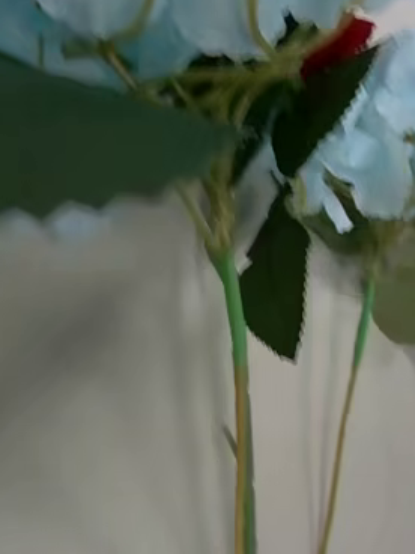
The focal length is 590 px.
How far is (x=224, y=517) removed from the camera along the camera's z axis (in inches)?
8.66

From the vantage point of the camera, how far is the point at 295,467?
0.258 meters

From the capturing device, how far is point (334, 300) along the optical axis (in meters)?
0.311

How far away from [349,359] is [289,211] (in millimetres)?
126

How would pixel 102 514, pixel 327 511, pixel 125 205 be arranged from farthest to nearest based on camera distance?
1. pixel 327 511
2. pixel 125 205
3. pixel 102 514

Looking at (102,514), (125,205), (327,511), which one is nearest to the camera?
(102,514)

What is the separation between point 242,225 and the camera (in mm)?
265

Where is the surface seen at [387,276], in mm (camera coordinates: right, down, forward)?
(97, 0, 325)

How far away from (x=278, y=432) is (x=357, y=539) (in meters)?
0.077

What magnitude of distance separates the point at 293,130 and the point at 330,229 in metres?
0.092

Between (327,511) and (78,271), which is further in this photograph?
(327,511)

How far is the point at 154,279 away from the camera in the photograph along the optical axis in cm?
22.0

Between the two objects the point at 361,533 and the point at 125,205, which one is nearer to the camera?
the point at 125,205

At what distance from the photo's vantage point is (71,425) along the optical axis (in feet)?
0.590

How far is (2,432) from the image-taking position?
0.163 metres

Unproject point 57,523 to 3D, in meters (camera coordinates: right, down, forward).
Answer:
(-0.044, 0.073, 0.169)

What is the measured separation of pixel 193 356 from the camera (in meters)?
0.226

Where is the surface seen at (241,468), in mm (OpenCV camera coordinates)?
(12, 71, 213)

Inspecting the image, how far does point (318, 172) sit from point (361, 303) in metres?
0.117

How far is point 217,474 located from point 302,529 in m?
0.060

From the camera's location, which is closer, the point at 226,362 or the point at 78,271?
the point at 78,271

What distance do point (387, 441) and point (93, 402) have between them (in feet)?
0.644

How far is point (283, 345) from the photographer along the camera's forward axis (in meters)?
0.175
